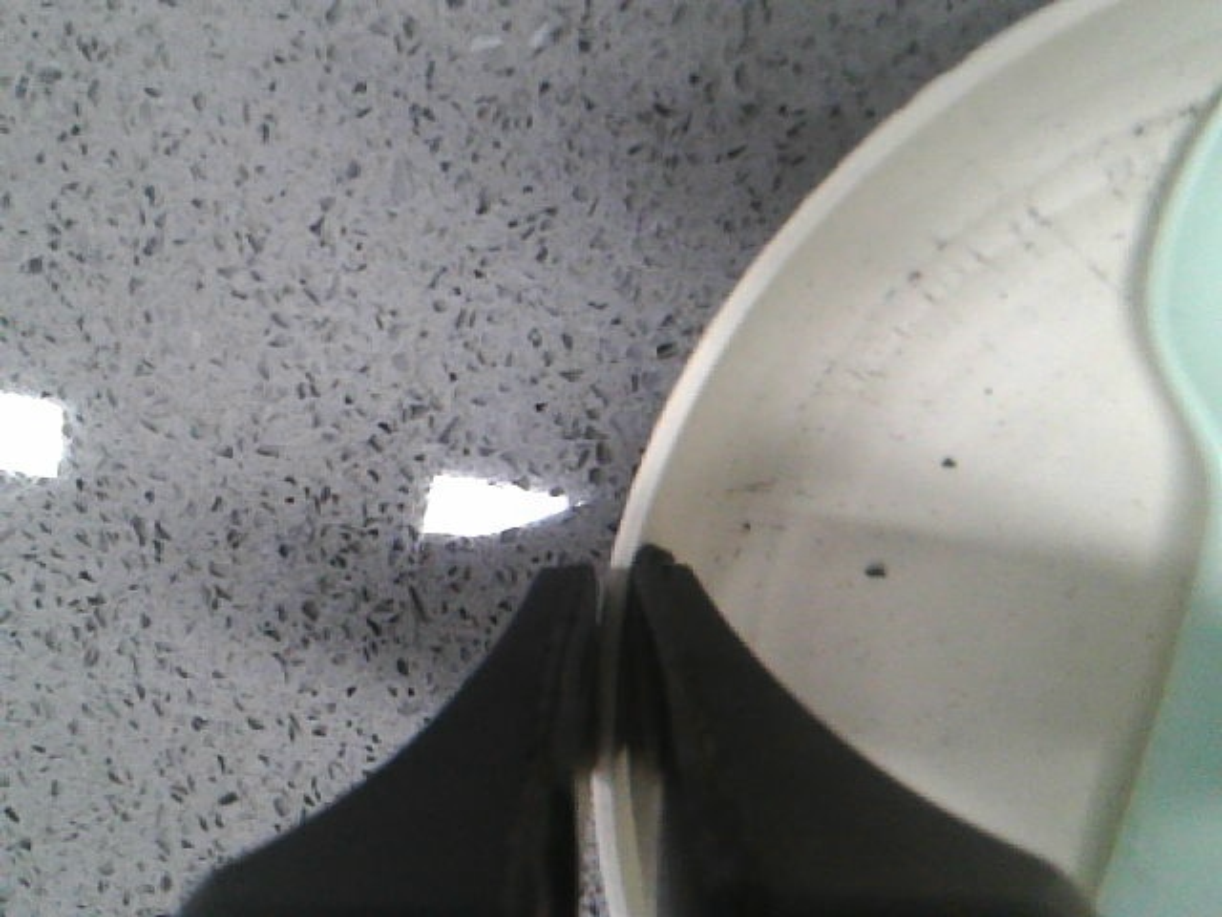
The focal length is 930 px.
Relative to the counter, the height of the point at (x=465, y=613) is 0 centimeters.
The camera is 14 centimeters above the counter.
